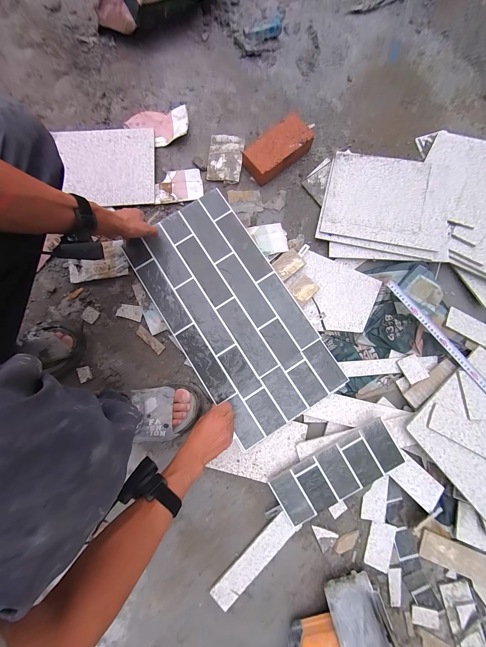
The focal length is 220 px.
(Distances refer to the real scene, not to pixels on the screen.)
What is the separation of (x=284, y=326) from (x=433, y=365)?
15.61 inches

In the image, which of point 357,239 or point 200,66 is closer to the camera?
point 357,239

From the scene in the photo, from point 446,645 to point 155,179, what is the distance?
4.389 feet

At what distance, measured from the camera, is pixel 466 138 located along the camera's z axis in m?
0.677

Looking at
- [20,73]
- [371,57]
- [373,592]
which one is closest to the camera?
[373,592]

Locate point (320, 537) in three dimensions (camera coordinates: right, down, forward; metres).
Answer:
(0.184, 0.507, 0.528)

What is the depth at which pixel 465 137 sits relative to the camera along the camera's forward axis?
68.1cm

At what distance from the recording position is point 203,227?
23.36 inches

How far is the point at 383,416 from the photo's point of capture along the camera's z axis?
539mm

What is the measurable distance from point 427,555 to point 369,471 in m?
0.223

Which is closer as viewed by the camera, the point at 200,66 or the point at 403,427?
the point at 403,427

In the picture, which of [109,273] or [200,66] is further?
[200,66]

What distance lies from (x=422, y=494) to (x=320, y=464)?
0.236 metres

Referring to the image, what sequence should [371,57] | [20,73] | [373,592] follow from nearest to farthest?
[373,592] < [20,73] < [371,57]

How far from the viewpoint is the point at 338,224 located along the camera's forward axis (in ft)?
2.029

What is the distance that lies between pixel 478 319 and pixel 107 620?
3.050 ft

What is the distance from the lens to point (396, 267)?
604mm

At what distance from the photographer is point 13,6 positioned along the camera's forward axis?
762mm

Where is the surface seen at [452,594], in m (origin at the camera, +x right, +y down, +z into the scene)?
(0.465, 0.602, 0.496)

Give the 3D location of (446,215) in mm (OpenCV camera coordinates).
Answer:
(548, -292, 603)

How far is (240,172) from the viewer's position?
68.2cm

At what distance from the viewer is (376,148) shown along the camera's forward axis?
70.6 centimetres

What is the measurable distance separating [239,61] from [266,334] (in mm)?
1085
